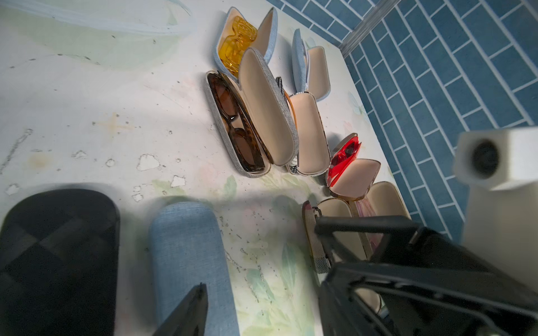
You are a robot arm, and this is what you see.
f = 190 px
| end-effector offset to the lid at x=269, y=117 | 0.9 centimetres to the right; 4.2 centimetres up; 19.9 centimetres forward |
